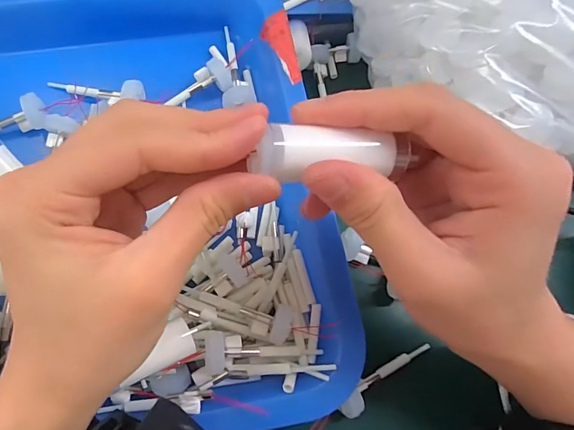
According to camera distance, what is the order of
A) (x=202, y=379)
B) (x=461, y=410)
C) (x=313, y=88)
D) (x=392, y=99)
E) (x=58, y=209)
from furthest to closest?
(x=313, y=88) > (x=461, y=410) > (x=202, y=379) > (x=392, y=99) > (x=58, y=209)

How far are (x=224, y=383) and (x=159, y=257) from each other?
111mm

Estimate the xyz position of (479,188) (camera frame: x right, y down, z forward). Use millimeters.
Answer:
(60, -8, 144)

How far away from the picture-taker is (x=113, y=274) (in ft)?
0.38

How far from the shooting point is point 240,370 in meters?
0.21

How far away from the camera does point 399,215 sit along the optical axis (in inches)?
5.70

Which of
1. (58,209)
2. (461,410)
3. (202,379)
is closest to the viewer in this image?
(58,209)

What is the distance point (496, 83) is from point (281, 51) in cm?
11.7

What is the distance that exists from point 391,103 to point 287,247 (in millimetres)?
115

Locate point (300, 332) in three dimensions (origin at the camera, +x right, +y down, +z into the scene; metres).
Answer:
(0.005, 0.062, 0.219)

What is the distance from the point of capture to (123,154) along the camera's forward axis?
0.11 metres

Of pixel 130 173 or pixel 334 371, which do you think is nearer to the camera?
pixel 130 173

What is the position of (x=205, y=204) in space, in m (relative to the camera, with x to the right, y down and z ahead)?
(-0.028, -0.003, 0.132)

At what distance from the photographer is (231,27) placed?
0.888 ft

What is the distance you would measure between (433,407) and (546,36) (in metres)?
0.20

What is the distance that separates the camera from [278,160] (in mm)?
136

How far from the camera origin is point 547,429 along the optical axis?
19.3 cm

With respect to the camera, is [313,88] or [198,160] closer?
[198,160]

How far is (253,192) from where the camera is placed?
135 millimetres

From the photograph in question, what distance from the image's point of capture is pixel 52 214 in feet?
0.36

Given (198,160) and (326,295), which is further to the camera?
(326,295)

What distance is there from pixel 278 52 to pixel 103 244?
0.17 meters
